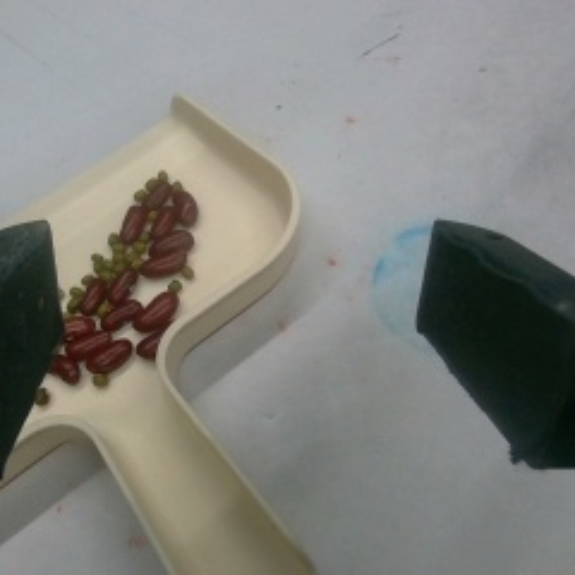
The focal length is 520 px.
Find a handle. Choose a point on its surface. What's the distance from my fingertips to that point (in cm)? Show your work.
Where the fingertips would meet: pixel (236, 265), depth: about 10.8 cm
Handle: pixel (207, 521), depth: about 13.7 cm
Ahead = object depth - fingertip depth = 13.7 - 10.8 = 2.9 cm
Right of the fingertips: about -0.6 cm
Down from the fingertips: about 6.6 cm
Total distance = sqrt(ahead^2 + right^2 + down^2) = sqrt(2.9^2 + (-0.6)^2 + 6.6^2) = 7.2 cm
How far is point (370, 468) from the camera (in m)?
0.137
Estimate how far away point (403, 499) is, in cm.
13.1
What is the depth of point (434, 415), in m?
0.141
